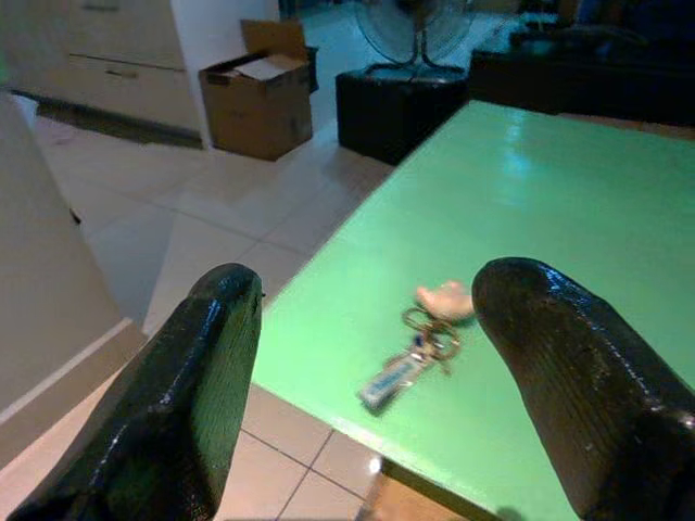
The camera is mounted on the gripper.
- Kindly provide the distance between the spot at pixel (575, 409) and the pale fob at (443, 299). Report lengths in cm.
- Just about 23.9 cm.
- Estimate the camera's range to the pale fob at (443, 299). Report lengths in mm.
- The depth is 307 mm.
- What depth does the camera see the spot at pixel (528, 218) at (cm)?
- Around 42.8 cm.
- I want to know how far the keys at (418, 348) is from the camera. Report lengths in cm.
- Roughly 29.6 cm.
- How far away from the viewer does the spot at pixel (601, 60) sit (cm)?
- It's roughly 85.9 cm from the lens.
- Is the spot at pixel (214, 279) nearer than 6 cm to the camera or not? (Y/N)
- N
